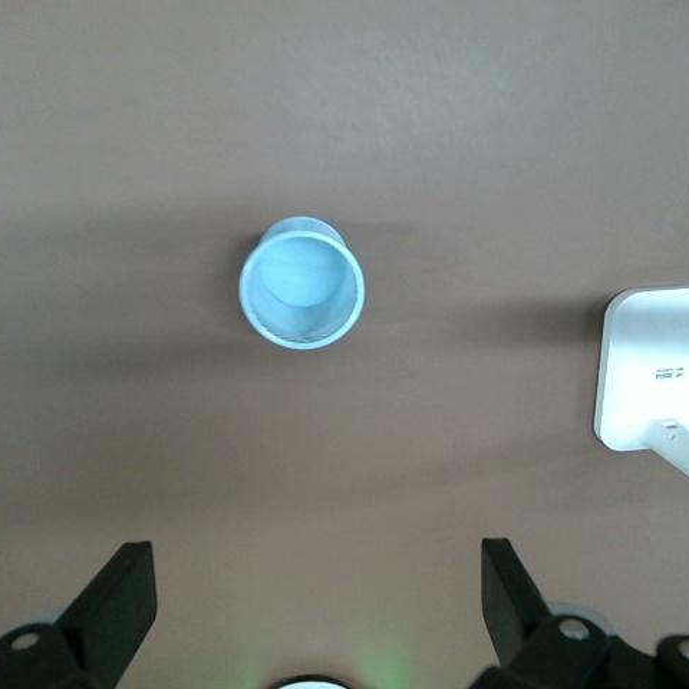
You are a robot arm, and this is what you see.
Which side of the fingers is the blue cup at column 303, row 284 on, and how far over?
Left by 32 mm.
Given the gripper's current pointing direction, how far ahead of the fingertips is the blue cup at column 303, row 284?
342 mm.
